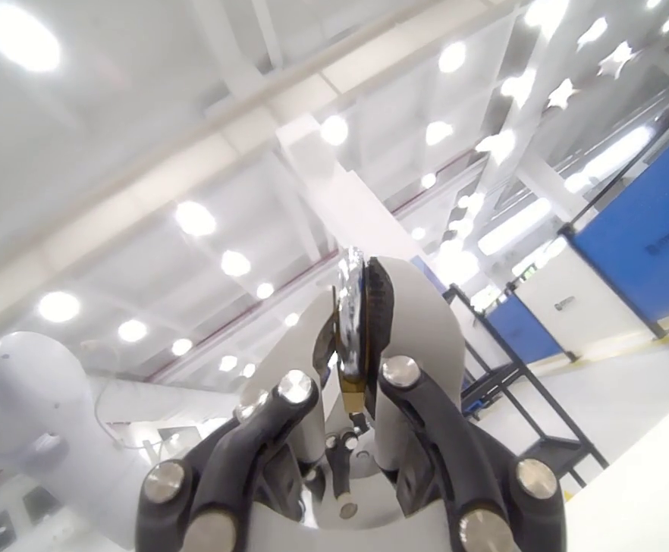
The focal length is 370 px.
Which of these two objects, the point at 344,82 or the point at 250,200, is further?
the point at 250,200

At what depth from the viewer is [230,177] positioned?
444.1 centimetres

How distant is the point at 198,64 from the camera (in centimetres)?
371.9

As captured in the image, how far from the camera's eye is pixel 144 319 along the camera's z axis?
17.848 ft

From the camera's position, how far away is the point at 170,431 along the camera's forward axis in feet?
20.382

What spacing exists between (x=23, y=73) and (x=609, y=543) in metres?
4.498

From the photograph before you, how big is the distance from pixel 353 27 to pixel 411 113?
50.41 inches

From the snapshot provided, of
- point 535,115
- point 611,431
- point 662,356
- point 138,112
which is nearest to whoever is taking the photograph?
point 611,431

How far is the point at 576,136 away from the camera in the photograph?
624.3 cm

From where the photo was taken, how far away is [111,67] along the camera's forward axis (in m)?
3.392

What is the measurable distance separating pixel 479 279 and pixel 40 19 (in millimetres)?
6263

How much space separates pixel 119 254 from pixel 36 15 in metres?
2.395

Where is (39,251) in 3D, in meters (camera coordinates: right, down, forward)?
(-3.120, -0.265, 3.972)

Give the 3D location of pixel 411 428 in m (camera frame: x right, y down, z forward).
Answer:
(0.019, 0.037, 0.087)

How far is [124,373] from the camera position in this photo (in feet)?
19.795

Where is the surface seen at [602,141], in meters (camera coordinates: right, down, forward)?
(4.863, -2.472, 6.182)

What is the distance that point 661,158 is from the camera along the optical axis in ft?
6.187

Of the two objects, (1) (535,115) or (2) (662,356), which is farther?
(1) (535,115)

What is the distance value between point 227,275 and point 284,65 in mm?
2954

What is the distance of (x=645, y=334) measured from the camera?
2.696 meters

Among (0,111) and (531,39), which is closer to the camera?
(0,111)

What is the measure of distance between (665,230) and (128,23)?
4.486 m

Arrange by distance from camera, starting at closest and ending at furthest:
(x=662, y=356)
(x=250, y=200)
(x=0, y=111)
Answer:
(x=662, y=356) → (x=0, y=111) → (x=250, y=200)
